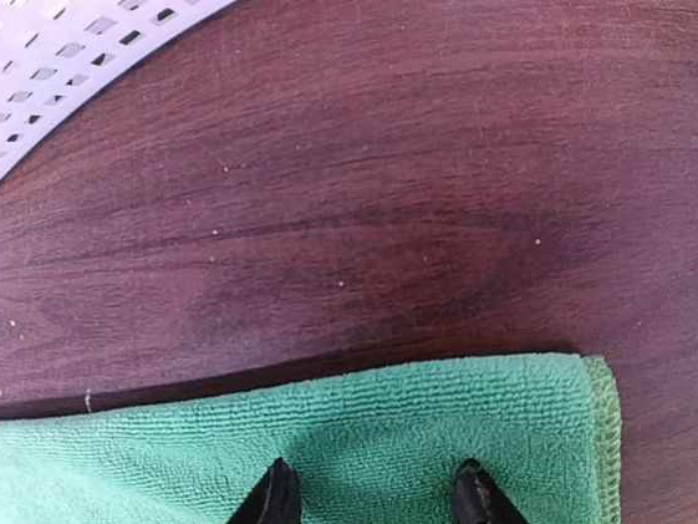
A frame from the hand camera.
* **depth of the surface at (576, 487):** 8 cm
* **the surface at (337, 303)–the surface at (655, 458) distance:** 10 cm
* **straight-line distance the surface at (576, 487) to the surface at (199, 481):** 10 cm
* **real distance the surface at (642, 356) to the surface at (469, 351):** 5 cm
